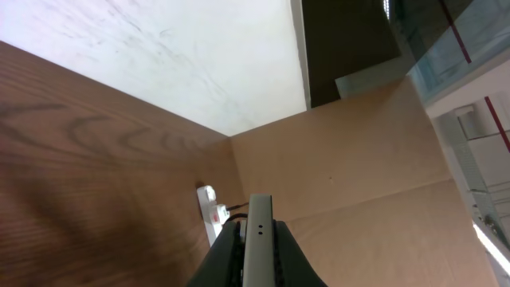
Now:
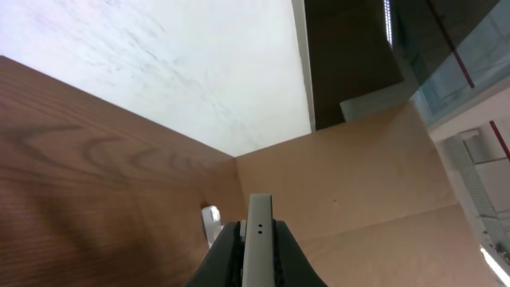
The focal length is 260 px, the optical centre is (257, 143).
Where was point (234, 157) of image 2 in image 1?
[229, 136]
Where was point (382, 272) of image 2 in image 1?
[375, 246]
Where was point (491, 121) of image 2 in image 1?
[486, 97]
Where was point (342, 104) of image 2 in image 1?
[337, 80]
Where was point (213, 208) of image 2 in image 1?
[208, 188]
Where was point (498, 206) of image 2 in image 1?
[488, 180]
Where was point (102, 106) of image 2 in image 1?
[86, 84]
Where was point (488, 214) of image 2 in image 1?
[478, 189]
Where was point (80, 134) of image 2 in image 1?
[63, 113]
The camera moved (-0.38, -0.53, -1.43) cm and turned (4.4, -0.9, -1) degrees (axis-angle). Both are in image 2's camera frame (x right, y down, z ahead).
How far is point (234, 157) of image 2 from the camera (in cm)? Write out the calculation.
Same point in image 1: (229, 136)
Lens distortion: small
Without the rotation = (229, 136) rotated by (-4.4, 0.9, 1) degrees = (233, 156)
Disparity in x = 233 - 234 = -1 px, too small to triangulate
Depth by eye ≈ 116.7 cm
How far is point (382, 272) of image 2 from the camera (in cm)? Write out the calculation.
Same point in image 1: (375, 246)
Lens distortion: small
Without the rotation = (375, 246) rotated by (-4.4, 0.9, 1) degrees = (382, 273)
Disparity in y = 273 - 272 = 1 px, too small to triangulate
Depth by eye ≈ 92.2 cm
